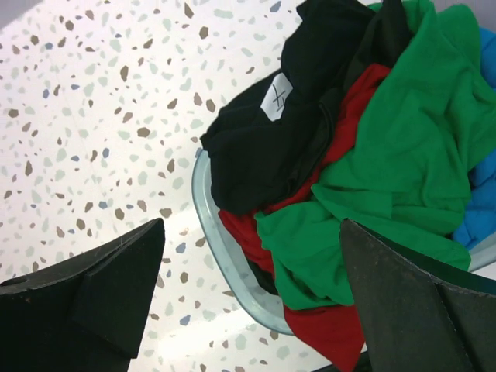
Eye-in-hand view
Are my finger tips less than 5 inches off from the white label at (x=276, y=97)? (yes/no) no
Point to the green shirt, then give the depth in inches. (x=395, y=170), 11 inches
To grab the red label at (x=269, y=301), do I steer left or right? This photo doesn't show any red label.
